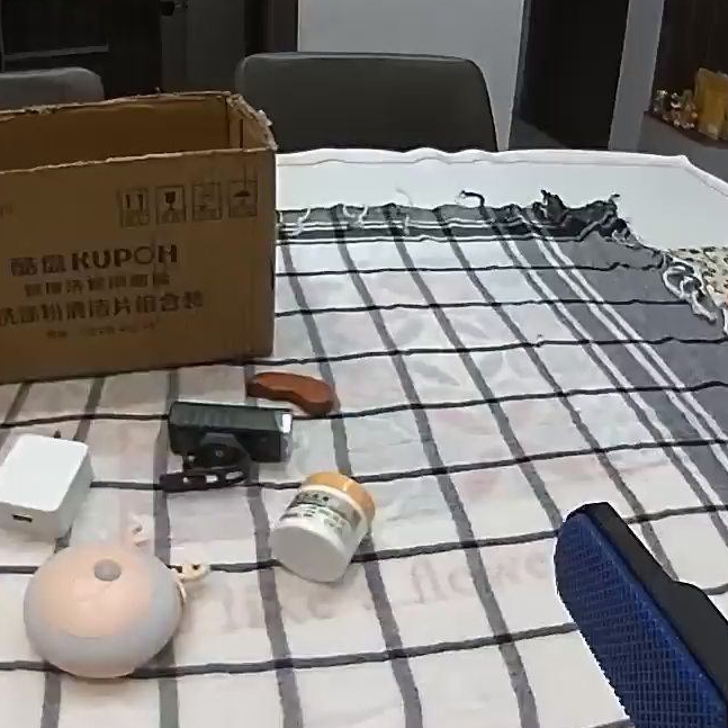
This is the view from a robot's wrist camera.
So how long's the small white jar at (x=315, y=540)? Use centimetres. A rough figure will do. about 5cm
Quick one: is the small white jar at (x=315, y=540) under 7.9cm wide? yes
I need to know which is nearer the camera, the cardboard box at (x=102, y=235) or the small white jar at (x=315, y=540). the small white jar
